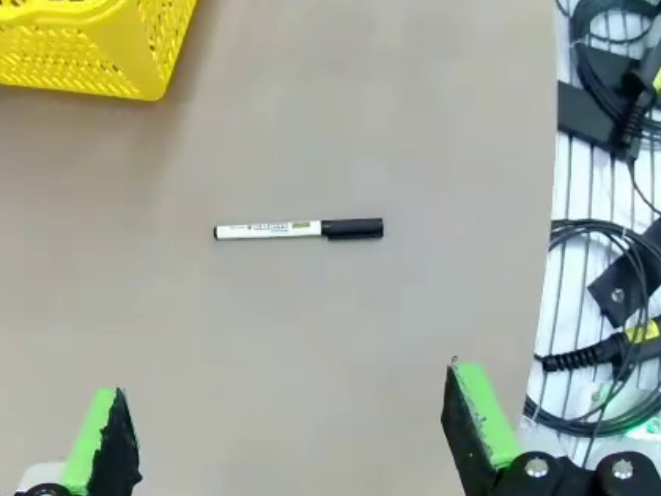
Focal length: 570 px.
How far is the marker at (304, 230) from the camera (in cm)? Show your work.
Actual size: about 13.7 cm
Edges: (214, 234), (382, 228)
Apparent size = sqrt((382 - 214)^2 + (234 - 228)^2) = 168 px
Depth = focal length * actual size / apparent size = 570 * 13.7 / 168 = 46.5 cm
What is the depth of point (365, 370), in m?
0.422
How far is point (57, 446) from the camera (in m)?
0.435
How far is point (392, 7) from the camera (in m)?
0.514
